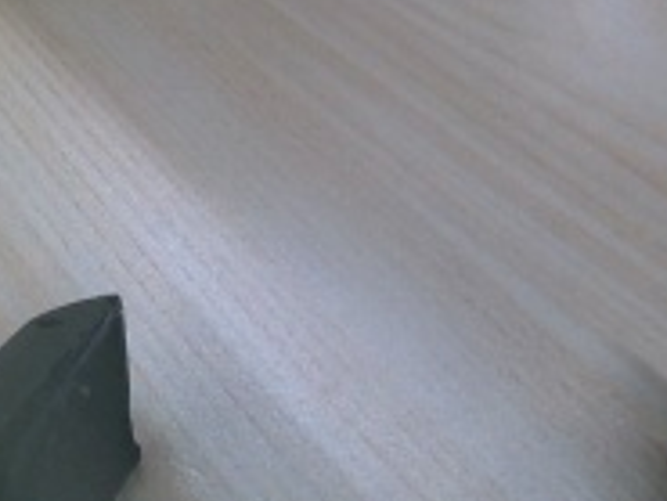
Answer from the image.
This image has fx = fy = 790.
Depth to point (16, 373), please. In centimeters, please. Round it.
It's about 7 cm away.
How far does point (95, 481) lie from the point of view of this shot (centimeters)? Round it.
About 8 cm.
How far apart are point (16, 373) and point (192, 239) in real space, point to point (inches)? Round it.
I'd say 2 in.
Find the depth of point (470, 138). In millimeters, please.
About 134 mm from the camera.
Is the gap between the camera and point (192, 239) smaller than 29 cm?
Yes
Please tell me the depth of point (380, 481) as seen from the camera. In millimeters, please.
Around 103 mm.
